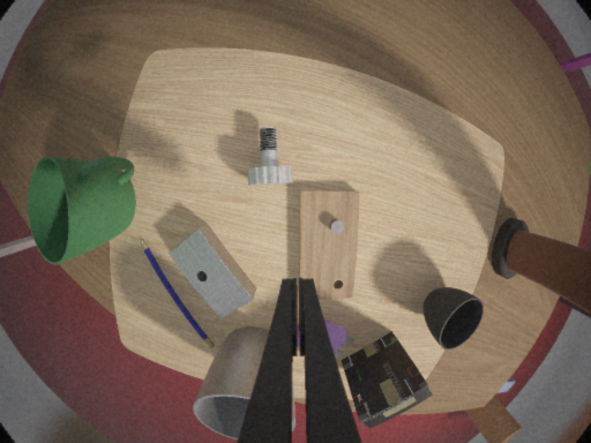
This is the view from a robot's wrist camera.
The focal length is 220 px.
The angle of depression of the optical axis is 81 deg.
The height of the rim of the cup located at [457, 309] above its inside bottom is 5.2 centimetres.
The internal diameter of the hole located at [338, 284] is 1.0 centimetres.
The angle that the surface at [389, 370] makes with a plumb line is 0 deg.
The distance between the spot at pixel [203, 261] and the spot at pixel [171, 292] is 7.2 centimetres.
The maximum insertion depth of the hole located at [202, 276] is 1.3 centimetres.
